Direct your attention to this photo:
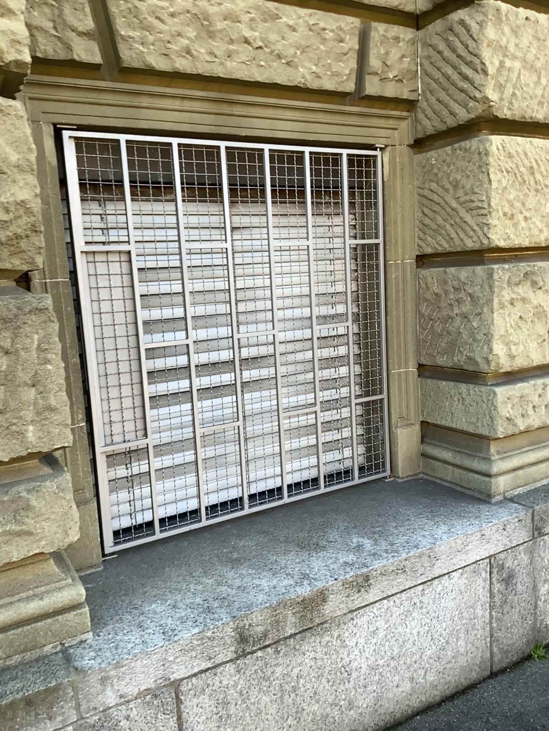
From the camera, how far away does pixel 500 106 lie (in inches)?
95.9

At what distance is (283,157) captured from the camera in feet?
8.40

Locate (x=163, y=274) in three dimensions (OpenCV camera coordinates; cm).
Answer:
(-44, -33, 241)

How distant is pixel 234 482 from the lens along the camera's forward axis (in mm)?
2533

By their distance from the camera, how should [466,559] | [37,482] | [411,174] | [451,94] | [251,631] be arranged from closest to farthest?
[37,482]
[251,631]
[466,559]
[451,94]
[411,174]

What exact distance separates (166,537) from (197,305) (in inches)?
36.6

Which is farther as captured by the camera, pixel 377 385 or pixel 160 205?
pixel 377 385

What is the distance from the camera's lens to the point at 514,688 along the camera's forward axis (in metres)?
2.33

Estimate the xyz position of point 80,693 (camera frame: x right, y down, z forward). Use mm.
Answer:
(-511, 892, 1605)

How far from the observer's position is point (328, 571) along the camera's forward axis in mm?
2027

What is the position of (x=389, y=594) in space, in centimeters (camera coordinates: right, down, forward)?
(41, 83, 213)

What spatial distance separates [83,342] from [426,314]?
4.91 ft

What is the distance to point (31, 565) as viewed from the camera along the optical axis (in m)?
1.69

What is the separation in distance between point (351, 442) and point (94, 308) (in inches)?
56.5

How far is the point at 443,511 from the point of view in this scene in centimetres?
247

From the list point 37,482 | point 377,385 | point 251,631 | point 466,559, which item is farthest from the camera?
point 377,385

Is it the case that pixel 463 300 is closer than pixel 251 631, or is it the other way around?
pixel 251 631

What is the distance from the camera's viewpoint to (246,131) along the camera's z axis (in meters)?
2.37

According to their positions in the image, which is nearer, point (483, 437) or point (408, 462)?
point (483, 437)

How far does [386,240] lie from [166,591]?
1776mm

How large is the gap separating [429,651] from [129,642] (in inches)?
45.8

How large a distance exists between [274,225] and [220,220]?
264 millimetres

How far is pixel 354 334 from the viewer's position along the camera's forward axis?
9.50 feet
